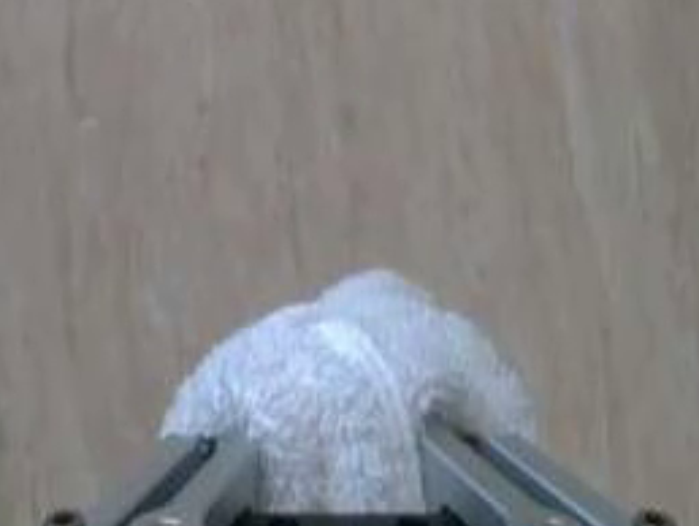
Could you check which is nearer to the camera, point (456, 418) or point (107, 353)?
point (456, 418)
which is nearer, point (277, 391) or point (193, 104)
point (277, 391)
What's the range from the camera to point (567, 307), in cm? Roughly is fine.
39 centimeters
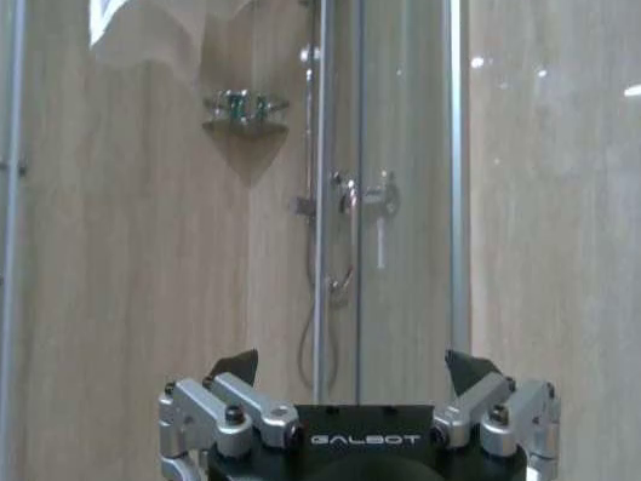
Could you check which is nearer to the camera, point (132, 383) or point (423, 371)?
point (423, 371)
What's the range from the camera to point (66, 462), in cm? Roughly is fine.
111 centimeters
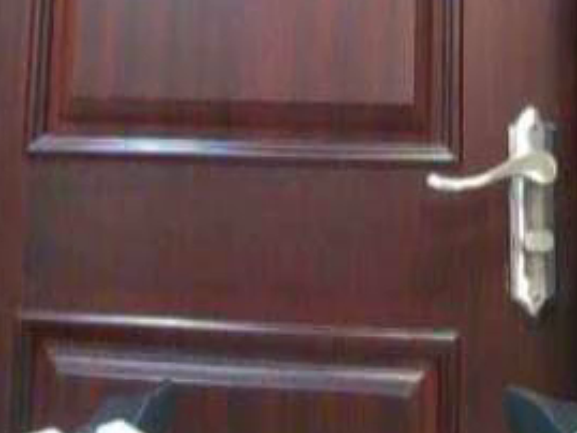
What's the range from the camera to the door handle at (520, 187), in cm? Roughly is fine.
65 centimeters
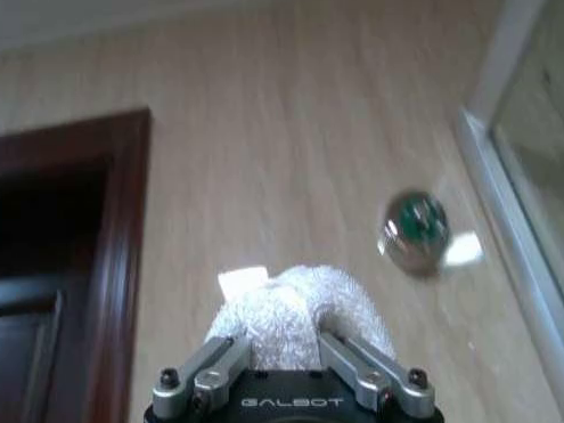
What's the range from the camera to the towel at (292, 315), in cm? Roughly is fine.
17 centimeters
